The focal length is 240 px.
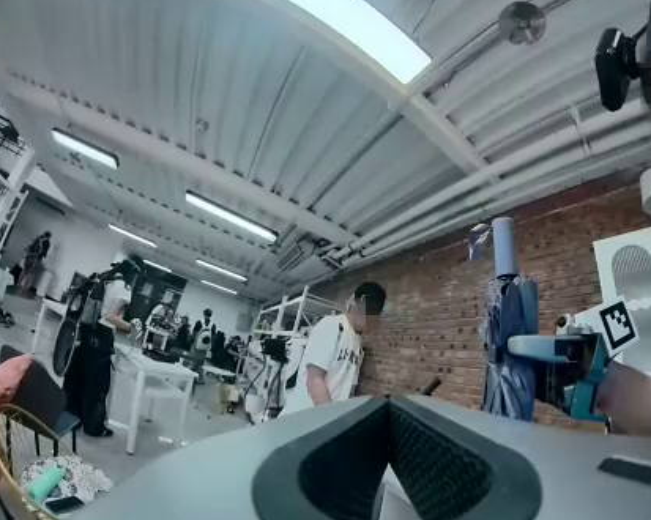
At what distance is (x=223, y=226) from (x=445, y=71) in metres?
4.02

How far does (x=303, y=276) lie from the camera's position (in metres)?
4.66

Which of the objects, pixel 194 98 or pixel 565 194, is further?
pixel 194 98

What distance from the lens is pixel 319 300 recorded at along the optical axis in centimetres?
303.2

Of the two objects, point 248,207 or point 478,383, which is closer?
point 478,383

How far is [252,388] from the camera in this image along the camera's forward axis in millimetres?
3750

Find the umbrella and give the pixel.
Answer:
[506,331]

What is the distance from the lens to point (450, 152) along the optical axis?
4.743 ft

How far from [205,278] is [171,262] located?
90.9cm

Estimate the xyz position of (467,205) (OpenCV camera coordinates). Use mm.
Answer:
(1051, -440, 1576)

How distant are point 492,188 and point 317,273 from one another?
3272 millimetres

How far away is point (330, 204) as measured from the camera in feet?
9.37

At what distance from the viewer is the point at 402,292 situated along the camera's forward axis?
2.27m

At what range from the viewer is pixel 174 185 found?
3.34 m

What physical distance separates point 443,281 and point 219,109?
98.04 inches

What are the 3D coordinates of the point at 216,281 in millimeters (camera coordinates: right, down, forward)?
(-2621, 475, 5718)

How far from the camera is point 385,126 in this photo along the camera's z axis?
66.93 inches

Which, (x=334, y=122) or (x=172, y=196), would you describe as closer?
(x=334, y=122)
